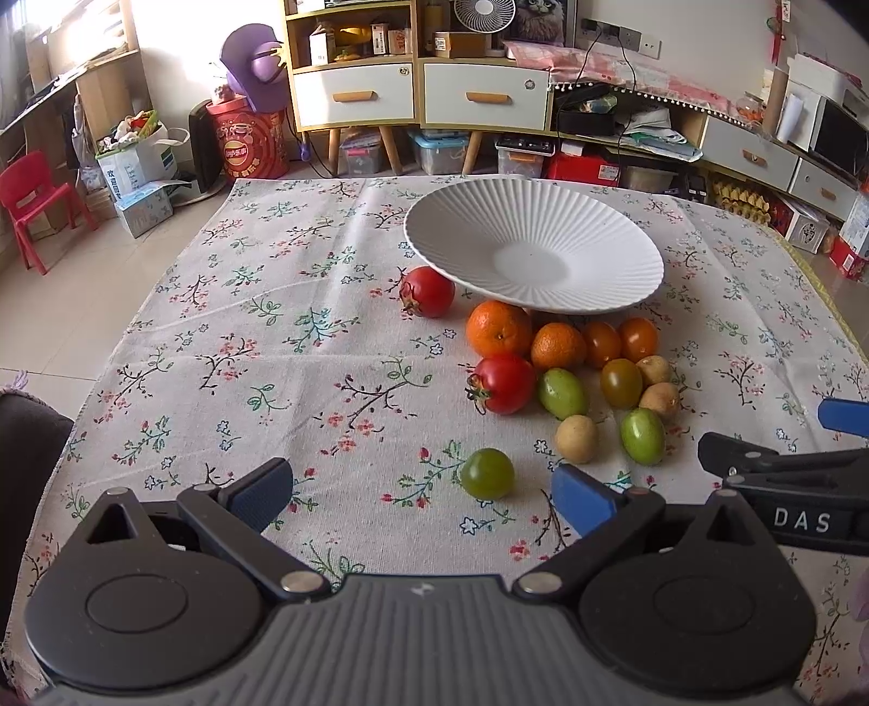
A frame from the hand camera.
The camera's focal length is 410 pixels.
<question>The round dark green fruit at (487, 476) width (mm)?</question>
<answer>Something like 27 mm.</answer>
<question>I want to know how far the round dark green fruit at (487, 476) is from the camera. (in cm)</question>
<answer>That's 19.7 cm.</answer>
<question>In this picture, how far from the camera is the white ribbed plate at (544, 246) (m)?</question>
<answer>Roughly 0.342 m from the viewpoint.</answer>
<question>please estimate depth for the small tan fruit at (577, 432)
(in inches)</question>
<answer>8.2 in or so.</answer>
